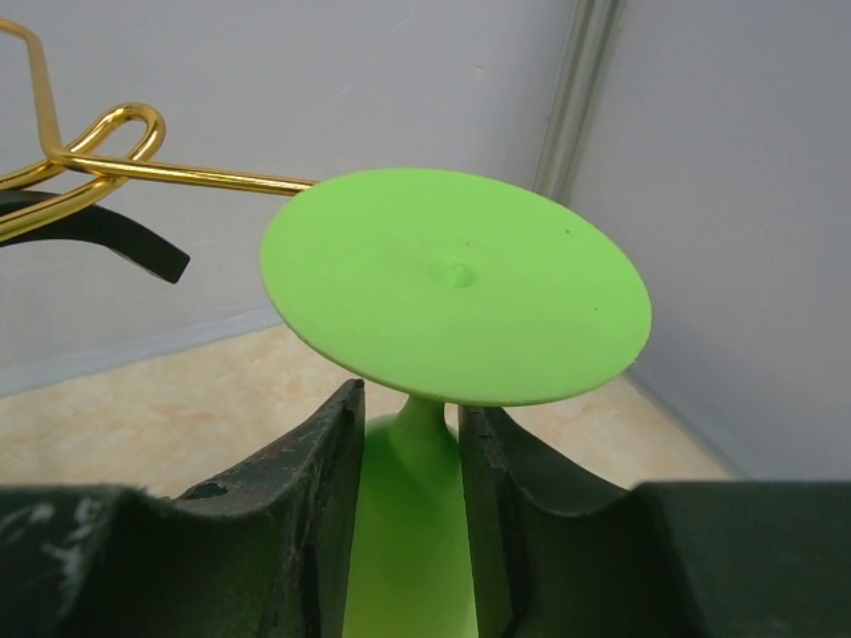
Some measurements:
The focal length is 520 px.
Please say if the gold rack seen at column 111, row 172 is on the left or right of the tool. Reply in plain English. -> In this image, the gold rack seen at column 111, row 172 sits on the gripper's left.
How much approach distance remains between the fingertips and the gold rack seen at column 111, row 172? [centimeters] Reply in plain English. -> Only counting the approach direction, the gold rack seen at column 111, row 172 is forward of the fingertip plane by 2.8 centimeters.
